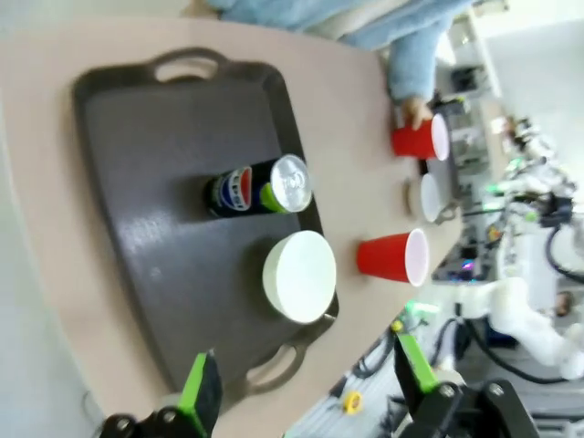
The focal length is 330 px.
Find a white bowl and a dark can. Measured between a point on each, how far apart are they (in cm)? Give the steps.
White bowl: at (299, 275), depth ~ 39.0 cm
Dark can: at (260, 186), depth ~ 28.8 cm
Difference across the image ~ 10.0 cm
Depth difference = 39.0 - 28.8 = 10.2 cm
Distance = sqrt(difference across the image**2 + depth difference**2) = sqrt(10.0**2 + 10.2**2) = 14.3 cm
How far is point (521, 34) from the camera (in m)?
2.860
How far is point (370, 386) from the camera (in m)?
0.886
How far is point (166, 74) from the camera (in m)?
0.329
